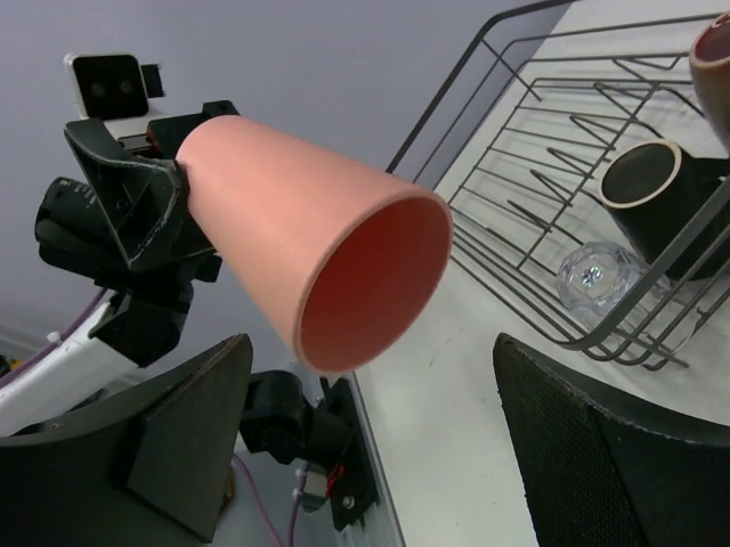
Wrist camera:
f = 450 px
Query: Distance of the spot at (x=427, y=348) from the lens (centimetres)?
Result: 52.8 cm
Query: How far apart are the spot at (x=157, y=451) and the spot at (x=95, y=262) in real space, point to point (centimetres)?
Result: 32.0 cm
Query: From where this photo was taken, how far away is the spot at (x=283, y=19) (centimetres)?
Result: 57.9 cm
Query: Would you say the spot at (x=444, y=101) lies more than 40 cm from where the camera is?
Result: yes
